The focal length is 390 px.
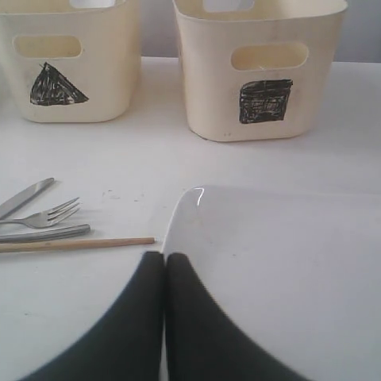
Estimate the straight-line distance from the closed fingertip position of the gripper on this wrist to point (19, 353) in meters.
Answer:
0.215

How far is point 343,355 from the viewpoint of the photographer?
0.911ft

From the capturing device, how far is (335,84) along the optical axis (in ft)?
2.024

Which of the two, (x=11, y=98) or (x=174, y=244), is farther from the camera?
(x=11, y=98)

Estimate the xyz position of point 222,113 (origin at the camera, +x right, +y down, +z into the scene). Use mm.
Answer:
(37, -90, 458)

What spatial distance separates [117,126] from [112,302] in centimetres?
29.2

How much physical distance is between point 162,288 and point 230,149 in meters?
0.399

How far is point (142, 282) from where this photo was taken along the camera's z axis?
0.096 m

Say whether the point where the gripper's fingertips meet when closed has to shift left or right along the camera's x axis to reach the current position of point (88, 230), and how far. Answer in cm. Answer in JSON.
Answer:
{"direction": "left", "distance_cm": 9.0}

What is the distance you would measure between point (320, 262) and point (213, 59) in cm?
22.3

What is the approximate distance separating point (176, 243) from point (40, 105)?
293 mm

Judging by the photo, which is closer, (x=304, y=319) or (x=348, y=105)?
(x=304, y=319)

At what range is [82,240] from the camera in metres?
0.365

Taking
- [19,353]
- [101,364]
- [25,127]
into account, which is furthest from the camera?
[25,127]

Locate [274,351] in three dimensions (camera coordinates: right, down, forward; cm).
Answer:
(5.7, 11.1, 28.1)

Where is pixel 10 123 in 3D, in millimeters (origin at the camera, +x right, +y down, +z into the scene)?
(-261, -97, 553)

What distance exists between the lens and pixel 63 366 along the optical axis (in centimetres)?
6.4

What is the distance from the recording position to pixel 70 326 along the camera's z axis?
296 millimetres

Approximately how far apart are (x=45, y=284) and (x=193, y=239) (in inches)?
5.28

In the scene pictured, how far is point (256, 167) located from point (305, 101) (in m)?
0.093

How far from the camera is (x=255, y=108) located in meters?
0.453

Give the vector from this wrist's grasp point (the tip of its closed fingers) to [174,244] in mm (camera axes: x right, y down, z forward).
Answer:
(-7, 22, 238)

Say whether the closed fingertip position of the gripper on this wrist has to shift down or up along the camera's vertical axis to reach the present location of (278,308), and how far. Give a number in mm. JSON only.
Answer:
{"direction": "down", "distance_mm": 62}

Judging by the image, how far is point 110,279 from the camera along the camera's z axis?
329 millimetres

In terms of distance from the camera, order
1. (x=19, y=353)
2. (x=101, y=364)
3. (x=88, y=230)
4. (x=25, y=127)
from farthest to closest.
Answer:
(x=25, y=127) > (x=88, y=230) > (x=19, y=353) > (x=101, y=364)

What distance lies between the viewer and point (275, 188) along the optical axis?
1.377 feet

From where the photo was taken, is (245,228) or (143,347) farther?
(245,228)
